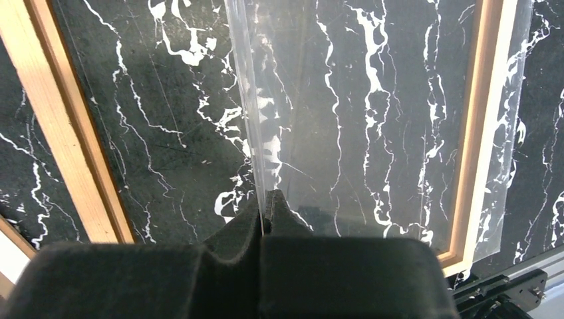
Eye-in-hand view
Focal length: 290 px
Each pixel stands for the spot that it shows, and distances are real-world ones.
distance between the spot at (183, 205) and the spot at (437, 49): 23.8 cm
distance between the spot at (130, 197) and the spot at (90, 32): 10.4 cm
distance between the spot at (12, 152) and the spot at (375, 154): 25.5 cm
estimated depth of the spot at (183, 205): 21.2 cm
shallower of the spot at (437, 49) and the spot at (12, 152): the spot at (12, 152)
